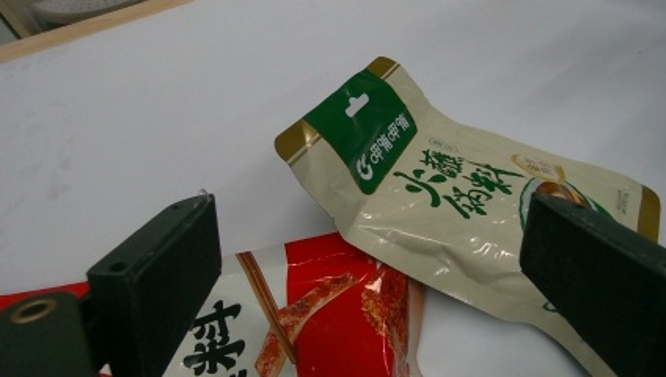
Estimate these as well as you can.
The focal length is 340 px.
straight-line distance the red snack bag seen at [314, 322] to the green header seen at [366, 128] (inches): 3.9
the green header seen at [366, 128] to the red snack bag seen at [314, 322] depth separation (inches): 1.9
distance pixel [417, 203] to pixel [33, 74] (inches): 12.8
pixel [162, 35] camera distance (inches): 12.2
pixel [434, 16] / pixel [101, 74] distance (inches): 11.5
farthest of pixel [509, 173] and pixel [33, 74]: pixel [33, 74]
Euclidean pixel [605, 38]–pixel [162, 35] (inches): 15.2
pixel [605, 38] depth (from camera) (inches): 11.1
